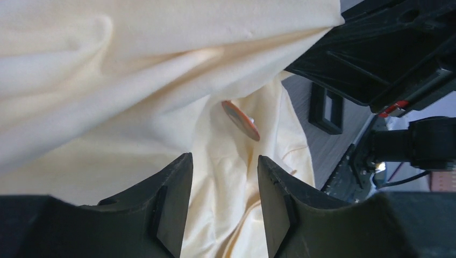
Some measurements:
> How far am I from the garment at (122,70), measured at the fingertips, in inches?
3.3 inches
